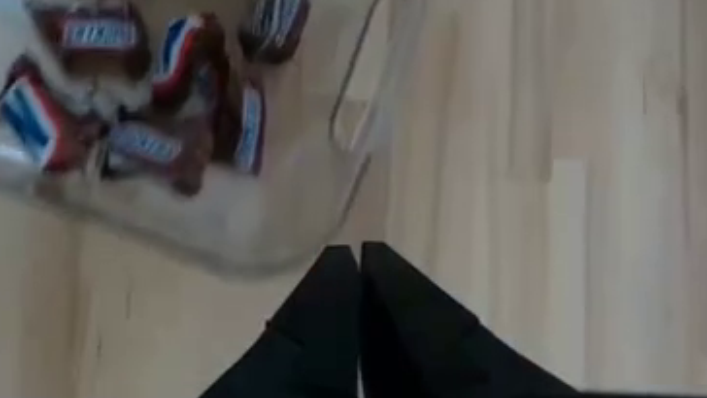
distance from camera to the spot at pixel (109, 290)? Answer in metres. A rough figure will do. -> Estimated at 0.26 metres.
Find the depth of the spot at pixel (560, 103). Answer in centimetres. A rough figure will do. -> Roughly 35 centimetres.
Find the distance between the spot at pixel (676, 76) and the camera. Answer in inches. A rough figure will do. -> 15 inches or so.
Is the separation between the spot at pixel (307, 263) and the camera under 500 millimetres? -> yes
